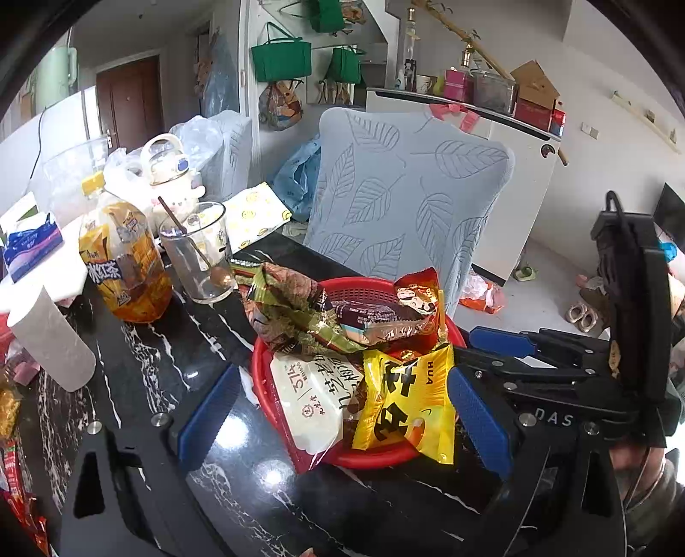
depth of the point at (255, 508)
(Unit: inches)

5.8

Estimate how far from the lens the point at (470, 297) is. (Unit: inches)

51.8

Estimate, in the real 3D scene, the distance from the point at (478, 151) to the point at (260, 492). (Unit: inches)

23.6

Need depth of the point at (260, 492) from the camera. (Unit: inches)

6.2

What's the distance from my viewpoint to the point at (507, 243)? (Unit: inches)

52.1

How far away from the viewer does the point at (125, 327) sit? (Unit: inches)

10.5

